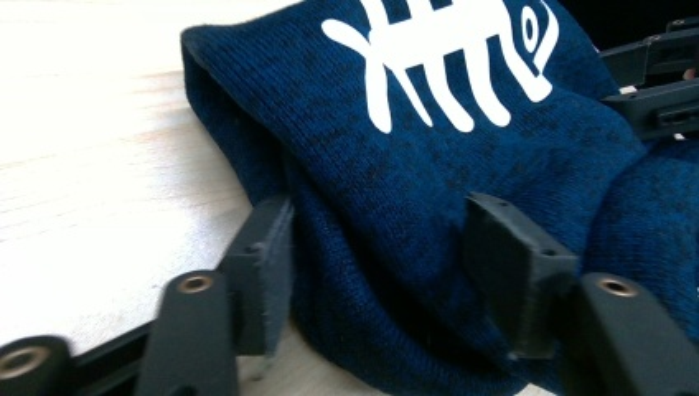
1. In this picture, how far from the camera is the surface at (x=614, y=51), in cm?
Roughly 20.7 centimetres.
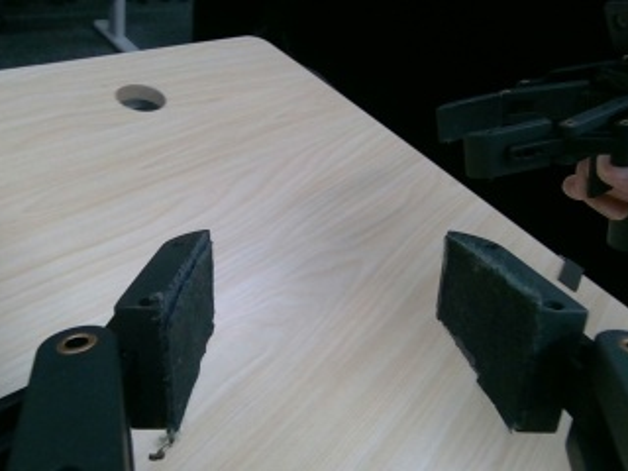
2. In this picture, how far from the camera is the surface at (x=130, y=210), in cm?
Roughly 33.0 centimetres.
